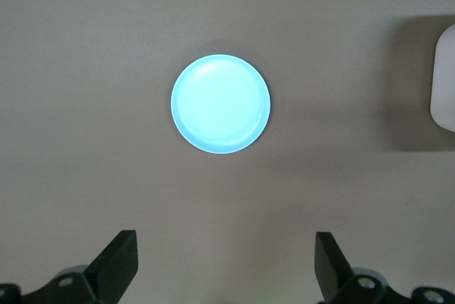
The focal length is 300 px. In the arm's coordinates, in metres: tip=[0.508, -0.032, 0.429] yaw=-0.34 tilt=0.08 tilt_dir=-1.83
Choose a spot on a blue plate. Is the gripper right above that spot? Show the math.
Blue plate: at (220, 97)
Where the gripper would land: (238, 130)
Gap right in the image ≈ -0.032 m
Gap up in the image ≈ 0.064 m
Image right, in the arm's axes = (cos(yaw), sin(yaw)) = (cos(-0.34), sin(-0.34)) = (0.943, -0.333)
Image up, in the arm's axes = (-sin(yaw), cos(yaw)) = (0.333, 0.943)
Move = gap right × image right + gap up × image up = -0.032 × (0.943, -0.333) + 0.064 × (0.333, 0.943) = (-0.009, 0.071) m
Goal = tip + move = (0.508, -0.032) + (-0.009, 0.071) = (0.499, 0.039) m
Length of the move = √((-0.009)² + 0.071²) = 0.072 m
Lined up (within 0.02 m)? 0.072 ≥ 0.02, so no
